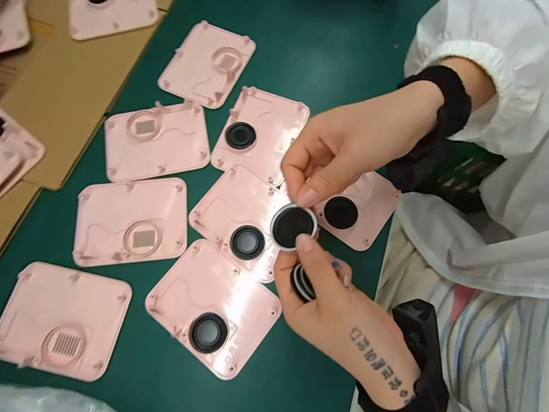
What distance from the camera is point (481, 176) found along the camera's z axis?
1.404 ft

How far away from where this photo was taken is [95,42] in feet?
1.303

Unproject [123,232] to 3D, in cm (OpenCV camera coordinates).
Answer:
(-17.5, 3.1, 32.3)

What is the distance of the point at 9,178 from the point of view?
0.335 m

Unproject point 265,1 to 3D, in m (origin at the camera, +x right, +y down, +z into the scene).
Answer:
(-0.014, -0.313, 0.429)

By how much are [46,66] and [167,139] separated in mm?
214

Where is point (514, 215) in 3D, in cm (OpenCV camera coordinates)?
(26.0, 1.1, 30.3)

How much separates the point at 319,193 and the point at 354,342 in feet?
0.348

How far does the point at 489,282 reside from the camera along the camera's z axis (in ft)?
0.980

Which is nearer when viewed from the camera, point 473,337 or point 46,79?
point 473,337

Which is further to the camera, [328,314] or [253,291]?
[253,291]

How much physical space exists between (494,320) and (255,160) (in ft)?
1.025

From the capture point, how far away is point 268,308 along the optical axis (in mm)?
299

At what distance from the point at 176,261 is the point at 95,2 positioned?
40.3 centimetres

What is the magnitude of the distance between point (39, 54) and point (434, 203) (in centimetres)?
62.2

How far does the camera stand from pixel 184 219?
0.329 m

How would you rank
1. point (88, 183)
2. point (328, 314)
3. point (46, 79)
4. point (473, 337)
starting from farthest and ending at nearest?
point (46, 79), point (88, 183), point (473, 337), point (328, 314)

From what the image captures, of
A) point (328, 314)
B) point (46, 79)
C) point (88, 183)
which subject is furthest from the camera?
point (46, 79)

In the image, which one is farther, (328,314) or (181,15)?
(181,15)

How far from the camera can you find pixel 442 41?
0.787 ft

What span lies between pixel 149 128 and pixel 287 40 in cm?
25.7

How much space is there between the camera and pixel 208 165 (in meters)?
0.350

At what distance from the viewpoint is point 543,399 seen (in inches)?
7.84
